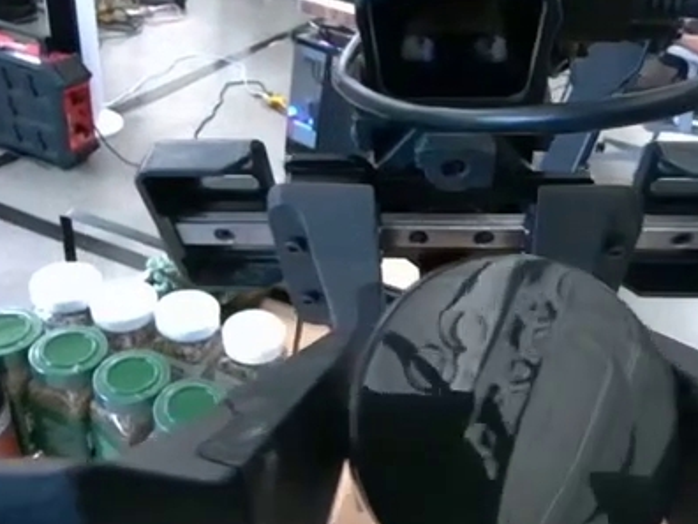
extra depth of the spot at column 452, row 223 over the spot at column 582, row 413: 9.4 cm
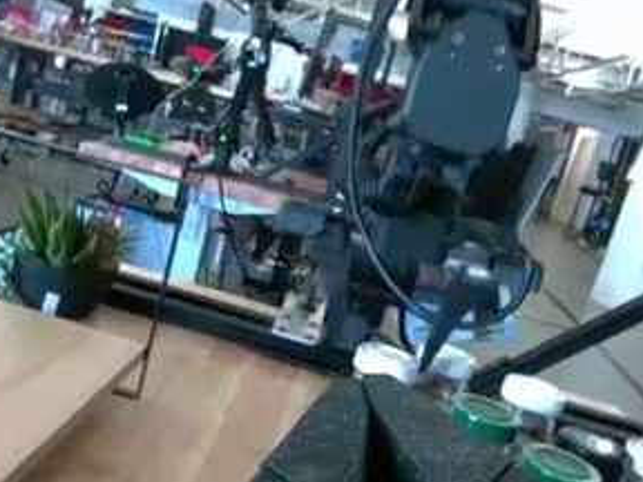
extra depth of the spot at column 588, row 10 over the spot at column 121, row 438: 383.8 cm
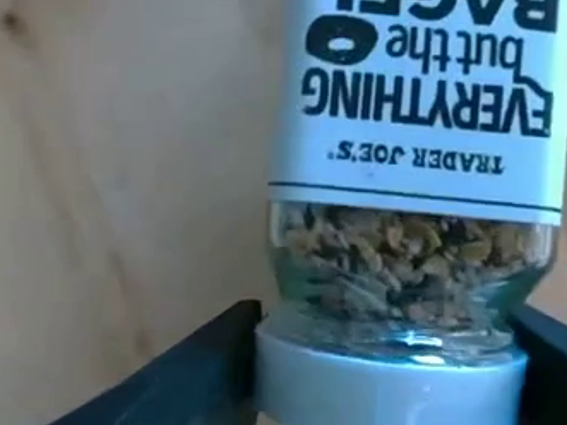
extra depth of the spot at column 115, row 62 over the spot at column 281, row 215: 4.1 cm
